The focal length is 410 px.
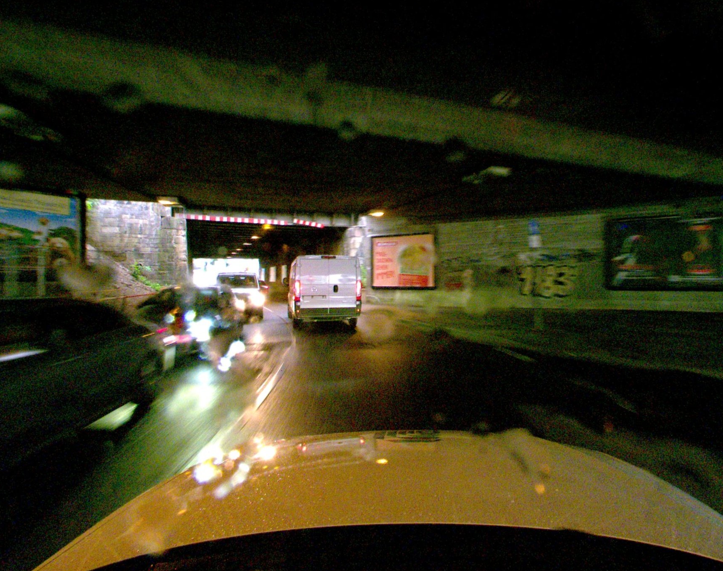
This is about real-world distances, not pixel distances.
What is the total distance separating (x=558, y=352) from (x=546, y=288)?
952 cm

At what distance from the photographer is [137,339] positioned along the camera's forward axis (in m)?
5.15

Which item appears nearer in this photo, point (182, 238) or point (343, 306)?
point (343, 306)

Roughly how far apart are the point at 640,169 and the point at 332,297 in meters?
9.39

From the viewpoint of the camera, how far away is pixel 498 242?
58.2 ft

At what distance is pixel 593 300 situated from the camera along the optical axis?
15.5m

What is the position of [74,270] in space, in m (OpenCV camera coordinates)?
(-9.26, -0.50, 14.35)

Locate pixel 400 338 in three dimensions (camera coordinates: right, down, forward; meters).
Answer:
(1.05, 1.33, 10.31)

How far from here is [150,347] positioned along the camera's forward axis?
5.26m

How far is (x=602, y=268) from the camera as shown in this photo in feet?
50.2

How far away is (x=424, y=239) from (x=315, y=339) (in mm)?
10812

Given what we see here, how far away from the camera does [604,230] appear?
1521 centimetres

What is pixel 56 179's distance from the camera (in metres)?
12.6

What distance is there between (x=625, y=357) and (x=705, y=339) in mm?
2506

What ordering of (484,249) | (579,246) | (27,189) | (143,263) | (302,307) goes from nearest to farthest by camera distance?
(302,307) → (27,189) → (579,246) → (484,249) → (143,263)

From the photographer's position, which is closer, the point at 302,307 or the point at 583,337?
the point at 583,337

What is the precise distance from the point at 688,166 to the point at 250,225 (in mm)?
21274

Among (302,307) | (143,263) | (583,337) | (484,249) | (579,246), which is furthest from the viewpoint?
(143,263)

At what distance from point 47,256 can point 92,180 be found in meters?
3.18

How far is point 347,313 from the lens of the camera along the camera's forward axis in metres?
12.1

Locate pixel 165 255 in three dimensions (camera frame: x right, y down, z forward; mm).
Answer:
(-9483, -1464, 21144)

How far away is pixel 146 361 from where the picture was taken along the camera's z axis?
529 centimetres

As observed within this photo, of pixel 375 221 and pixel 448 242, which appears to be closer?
pixel 448 242
